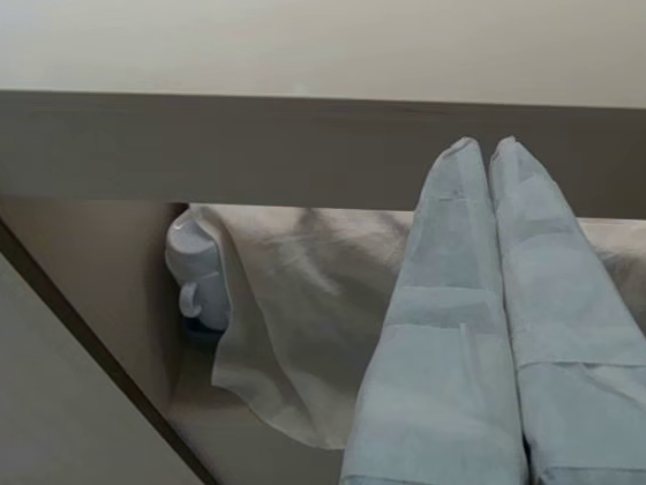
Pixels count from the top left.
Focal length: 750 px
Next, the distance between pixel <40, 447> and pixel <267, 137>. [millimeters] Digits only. 651
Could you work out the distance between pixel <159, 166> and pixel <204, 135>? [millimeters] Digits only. 47
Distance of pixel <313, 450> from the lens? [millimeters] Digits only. 850
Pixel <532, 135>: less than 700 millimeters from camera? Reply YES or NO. YES.
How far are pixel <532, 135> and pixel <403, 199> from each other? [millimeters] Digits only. 91
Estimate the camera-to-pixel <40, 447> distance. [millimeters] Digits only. 909
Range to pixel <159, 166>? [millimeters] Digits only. 443
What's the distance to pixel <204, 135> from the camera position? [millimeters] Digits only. 410
